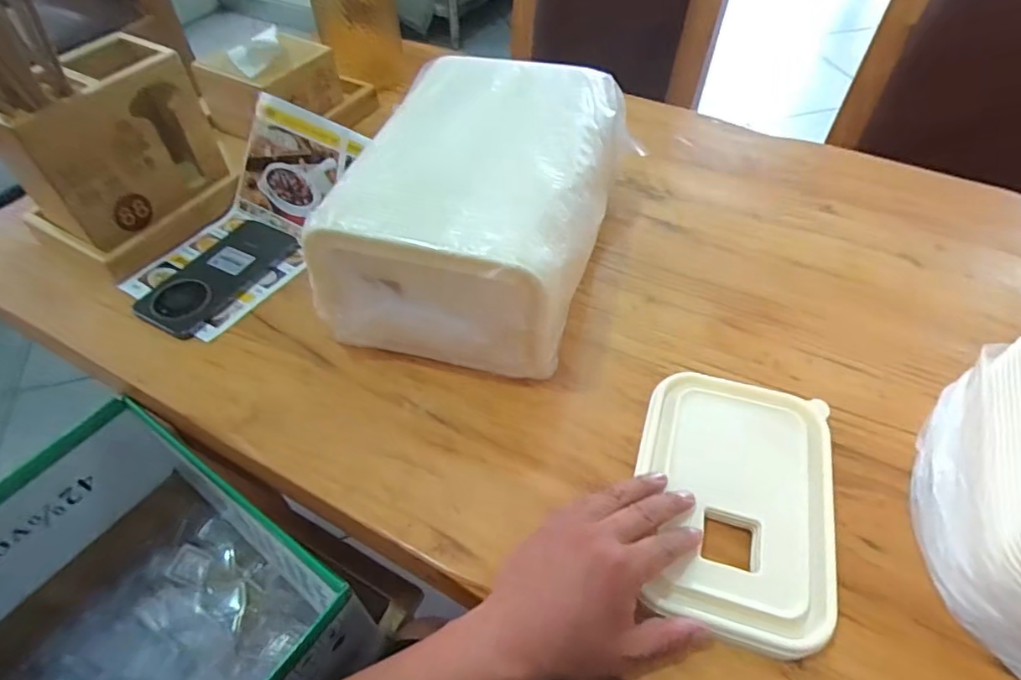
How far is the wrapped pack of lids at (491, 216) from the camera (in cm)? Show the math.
Edges: (530, 61), (415, 356)
Physical size ≈ 29.7 cm
Size in the image = √((530 - 415)² + (356 - 61)²) = 317 px
Focal length ≈ 570 px
Depth = focal length × physical size / size in the image = 570 × 29.7 / 317 = 53.4 cm
